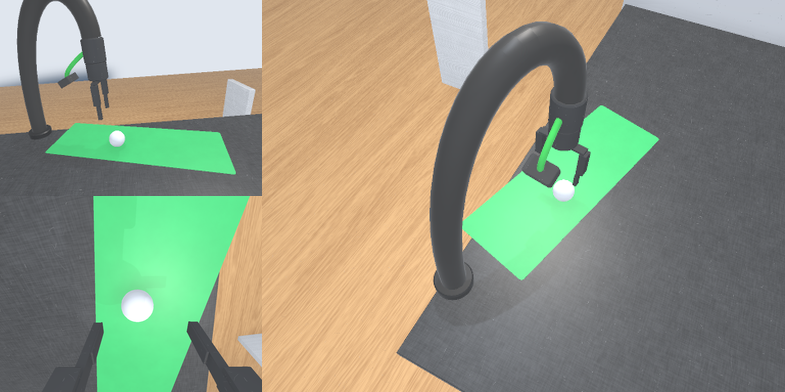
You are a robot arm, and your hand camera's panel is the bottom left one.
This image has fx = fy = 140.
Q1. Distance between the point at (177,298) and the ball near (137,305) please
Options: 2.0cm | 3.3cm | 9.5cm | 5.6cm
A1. 9.5cm

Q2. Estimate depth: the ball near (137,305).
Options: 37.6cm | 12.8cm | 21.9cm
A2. 21.9cm

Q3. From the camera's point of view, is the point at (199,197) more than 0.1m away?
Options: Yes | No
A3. Yes

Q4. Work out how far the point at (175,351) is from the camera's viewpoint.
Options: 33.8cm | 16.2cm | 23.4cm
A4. 33.8cm

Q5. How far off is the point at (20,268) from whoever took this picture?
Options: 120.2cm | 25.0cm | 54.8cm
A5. 25.0cm

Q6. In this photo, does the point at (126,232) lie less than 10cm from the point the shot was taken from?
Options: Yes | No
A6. No

